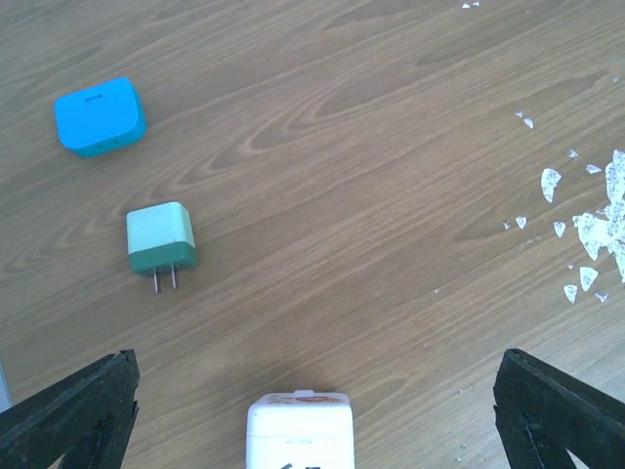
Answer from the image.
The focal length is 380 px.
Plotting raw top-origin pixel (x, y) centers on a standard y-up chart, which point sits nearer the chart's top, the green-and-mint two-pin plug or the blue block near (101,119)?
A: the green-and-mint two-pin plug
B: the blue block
A
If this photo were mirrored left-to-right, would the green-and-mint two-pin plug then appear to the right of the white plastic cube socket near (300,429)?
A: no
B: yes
B
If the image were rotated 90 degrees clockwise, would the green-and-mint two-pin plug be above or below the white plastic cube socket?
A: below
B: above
B
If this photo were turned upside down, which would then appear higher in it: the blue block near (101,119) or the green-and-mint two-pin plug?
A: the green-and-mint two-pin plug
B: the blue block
A
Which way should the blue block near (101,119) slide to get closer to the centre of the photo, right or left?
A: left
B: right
B
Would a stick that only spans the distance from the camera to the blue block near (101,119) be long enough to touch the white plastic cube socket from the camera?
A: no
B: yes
B
